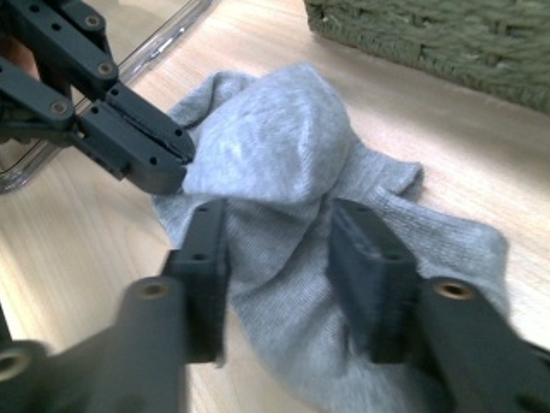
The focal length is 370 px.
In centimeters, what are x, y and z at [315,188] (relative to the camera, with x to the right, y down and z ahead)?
(0.9, -0.4, 9.1)

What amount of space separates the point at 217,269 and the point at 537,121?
4.72 inches

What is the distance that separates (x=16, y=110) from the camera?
12.4 cm

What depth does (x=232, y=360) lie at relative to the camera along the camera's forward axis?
0.403 feet

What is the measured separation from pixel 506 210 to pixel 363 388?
71 millimetres

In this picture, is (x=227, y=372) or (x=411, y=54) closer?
(x=227, y=372)

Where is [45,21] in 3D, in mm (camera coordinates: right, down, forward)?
(-87, -70, 135)

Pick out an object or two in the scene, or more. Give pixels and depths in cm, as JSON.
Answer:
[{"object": "sock", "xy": [287, 147], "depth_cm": 9.1}]

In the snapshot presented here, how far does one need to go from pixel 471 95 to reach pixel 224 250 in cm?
11.5

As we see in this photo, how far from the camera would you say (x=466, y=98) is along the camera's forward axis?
141 mm

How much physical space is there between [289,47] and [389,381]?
0.159m

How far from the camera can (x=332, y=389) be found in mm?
89

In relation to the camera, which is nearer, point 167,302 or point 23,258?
point 167,302

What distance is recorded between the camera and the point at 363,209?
0.095 m

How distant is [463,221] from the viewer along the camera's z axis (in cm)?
9.8

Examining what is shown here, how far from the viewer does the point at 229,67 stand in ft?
0.647

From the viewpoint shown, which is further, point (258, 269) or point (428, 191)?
point (428, 191)

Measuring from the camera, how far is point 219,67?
200mm
